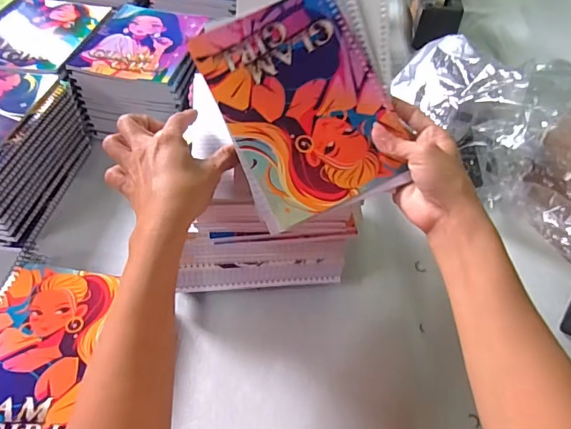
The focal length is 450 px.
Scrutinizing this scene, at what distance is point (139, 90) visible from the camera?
616mm

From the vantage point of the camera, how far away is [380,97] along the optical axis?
412 mm

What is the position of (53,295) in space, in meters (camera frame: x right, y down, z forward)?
(-0.241, 0.084, 0.467)

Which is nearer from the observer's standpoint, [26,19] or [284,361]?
[284,361]

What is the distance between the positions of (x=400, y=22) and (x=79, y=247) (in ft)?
2.522

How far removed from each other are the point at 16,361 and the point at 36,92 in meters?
0.338

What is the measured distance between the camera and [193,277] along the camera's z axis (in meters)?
0.489

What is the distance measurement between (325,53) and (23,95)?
1.309 feet

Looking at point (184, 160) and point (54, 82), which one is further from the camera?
point (54, 82)

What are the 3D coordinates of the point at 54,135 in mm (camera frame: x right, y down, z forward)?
(-303, -104, 582)

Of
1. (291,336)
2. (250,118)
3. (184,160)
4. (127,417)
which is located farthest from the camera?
(291,336)

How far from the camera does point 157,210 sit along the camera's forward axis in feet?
1.069

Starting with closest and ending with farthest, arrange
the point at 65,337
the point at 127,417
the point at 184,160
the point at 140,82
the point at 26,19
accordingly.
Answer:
the point at 127,417
the point at 184,160
the point at 65,337
the point at 140,82
the point at 26,19

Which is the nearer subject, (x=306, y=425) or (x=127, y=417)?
(x=127, y=417)

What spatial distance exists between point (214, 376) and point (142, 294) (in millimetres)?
197

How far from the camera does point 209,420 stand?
1.444 feet

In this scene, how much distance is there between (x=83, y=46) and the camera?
0.644 metres

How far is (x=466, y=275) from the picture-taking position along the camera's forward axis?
0.353 m

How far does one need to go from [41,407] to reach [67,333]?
6.9 centimetres

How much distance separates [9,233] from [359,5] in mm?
471

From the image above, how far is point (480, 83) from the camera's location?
51.5cm

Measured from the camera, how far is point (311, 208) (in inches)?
15.11

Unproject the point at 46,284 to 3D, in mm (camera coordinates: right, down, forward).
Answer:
(-252, 74, 473)
